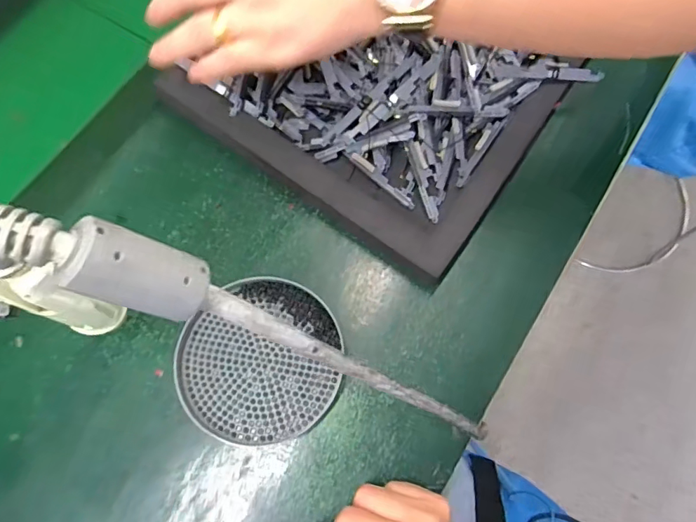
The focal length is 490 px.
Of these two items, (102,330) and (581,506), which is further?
(581,506)

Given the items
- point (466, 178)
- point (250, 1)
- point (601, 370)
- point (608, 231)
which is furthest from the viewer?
point (608, 231)

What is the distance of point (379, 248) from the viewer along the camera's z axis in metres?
0.381

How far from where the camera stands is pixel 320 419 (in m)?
0.335

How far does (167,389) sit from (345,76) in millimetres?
266

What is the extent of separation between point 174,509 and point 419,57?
36.4cm

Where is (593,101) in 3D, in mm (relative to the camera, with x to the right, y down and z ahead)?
(210, -137, 408)

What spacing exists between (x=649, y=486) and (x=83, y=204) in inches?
42.97

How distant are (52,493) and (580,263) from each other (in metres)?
1.127

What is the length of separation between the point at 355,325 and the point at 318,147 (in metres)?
0.142

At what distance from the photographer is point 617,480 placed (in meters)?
0.989

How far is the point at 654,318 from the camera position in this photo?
3.255 feet

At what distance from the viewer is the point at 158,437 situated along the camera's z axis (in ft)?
1.105

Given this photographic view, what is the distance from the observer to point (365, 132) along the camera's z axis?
1.217ft

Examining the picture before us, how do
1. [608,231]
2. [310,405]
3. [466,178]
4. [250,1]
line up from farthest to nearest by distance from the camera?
[608,231]
[466,178]
[310,405]
[250,1]

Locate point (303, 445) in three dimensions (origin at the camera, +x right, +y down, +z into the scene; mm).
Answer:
(-30, 124, 330)

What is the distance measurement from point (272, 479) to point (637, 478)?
937 millimetres

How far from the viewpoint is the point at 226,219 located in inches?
15.30

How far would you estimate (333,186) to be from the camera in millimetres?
381

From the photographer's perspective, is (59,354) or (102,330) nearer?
(102,330)

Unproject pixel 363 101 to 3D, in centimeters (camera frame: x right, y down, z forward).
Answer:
(1.2, -12.2, 37.4)

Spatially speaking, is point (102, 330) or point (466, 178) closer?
point (102, 330)

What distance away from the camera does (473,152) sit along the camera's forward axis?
15.17 inches
